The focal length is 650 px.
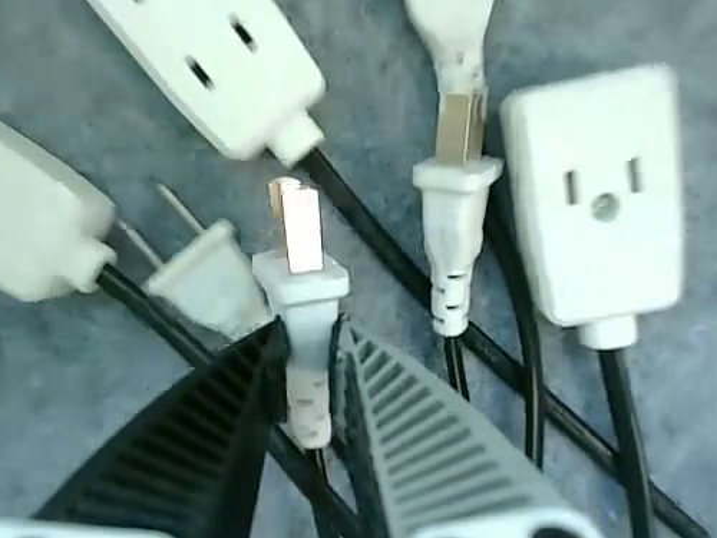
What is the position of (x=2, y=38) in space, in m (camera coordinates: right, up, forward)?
(-0.086, 0.056, 0.153)

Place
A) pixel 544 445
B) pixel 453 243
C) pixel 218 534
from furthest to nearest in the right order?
pixel 544 445 > pixel 453 243 > pixel 218 534

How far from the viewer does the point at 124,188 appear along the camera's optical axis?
157 mm

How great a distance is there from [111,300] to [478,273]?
0.301ft

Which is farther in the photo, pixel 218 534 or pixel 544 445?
pixel 544 445

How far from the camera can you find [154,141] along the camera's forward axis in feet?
0.507

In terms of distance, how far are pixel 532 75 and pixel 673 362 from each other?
0.242 ft

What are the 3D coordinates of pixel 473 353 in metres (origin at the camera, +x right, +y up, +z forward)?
(0.028, -0.020, 0.158)

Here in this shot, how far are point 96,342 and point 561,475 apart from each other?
0.396 ft

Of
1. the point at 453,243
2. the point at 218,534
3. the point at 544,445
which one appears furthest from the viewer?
the point at 544,445

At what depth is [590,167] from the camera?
0.131 metres

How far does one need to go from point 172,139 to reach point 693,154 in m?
0.119

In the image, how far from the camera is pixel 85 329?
0.541ft

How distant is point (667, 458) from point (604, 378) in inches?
1.01

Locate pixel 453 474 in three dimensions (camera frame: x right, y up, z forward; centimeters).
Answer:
(1.3, -2.8, 9.1)

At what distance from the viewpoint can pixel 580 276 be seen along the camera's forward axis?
0.136m

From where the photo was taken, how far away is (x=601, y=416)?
15.7 cm

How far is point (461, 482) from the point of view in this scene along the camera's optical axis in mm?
89

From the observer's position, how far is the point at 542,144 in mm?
131

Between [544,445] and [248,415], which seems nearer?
[248,415]

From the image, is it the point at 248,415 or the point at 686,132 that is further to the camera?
the point at 686,132

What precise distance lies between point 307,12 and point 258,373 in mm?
83

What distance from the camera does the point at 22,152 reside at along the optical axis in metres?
0.142
